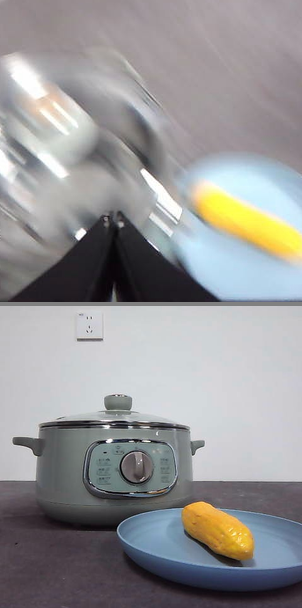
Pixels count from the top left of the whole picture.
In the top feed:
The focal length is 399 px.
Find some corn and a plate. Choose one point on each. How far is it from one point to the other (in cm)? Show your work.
Corn: at (252, 223), depth ≈ 46.3 cm
Plate: at (240, 270), depth ≈ 45.3 cm
Difference in the image plane ≈ 5.5 cm
Depth difference = 46.3 - 45.3 = 1.0 cm
Straight-line distance = √(difference in the image plane² + depth difference²) = √(5.5² + 1.0²) = 5.6 cm
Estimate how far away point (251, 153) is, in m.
0.554
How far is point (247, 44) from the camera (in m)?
0.691
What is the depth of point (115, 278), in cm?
11.3
